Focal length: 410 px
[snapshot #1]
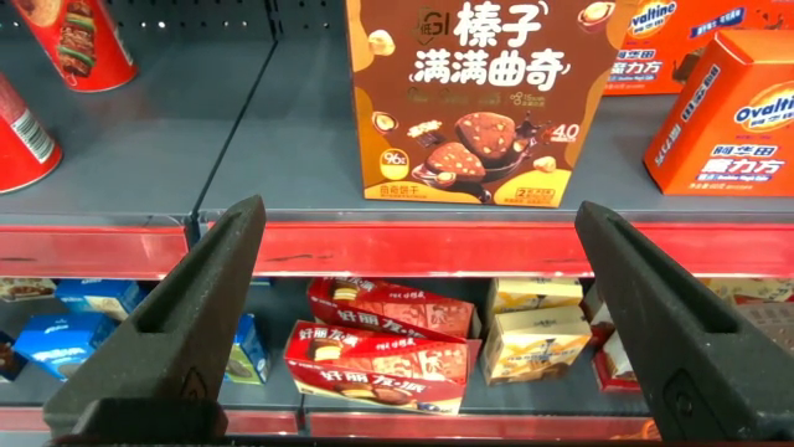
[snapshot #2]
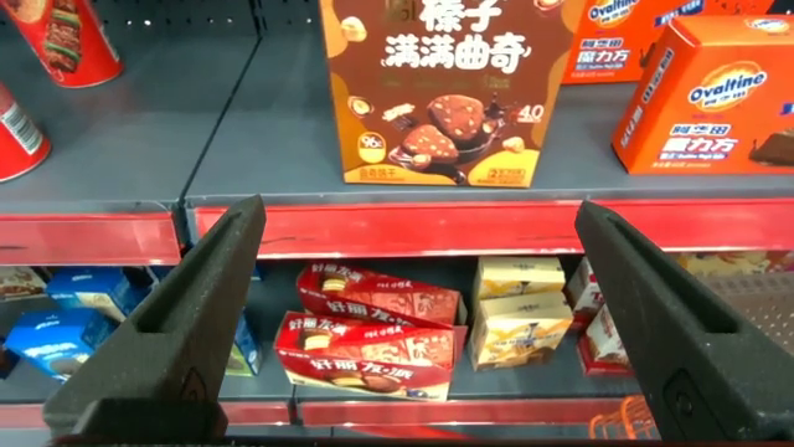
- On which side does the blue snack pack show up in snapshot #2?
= left
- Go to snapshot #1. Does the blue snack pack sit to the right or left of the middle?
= left
